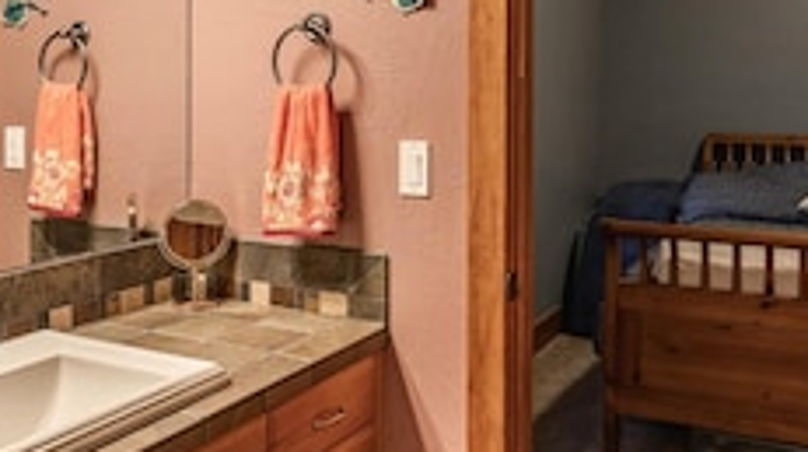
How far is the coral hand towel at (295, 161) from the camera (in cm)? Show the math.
Edge pixels: (301, 84), (300, 238)
Actual size ≈ 34.0 cm
Size in pixels = √((301 − 300)² + (238 − 84)²) = 154 px
Focal length ≈ 880 px
Distance from the camera = focal length × actual size / size in pixels = 880 × 34.0 / 154 = 194.3 cm
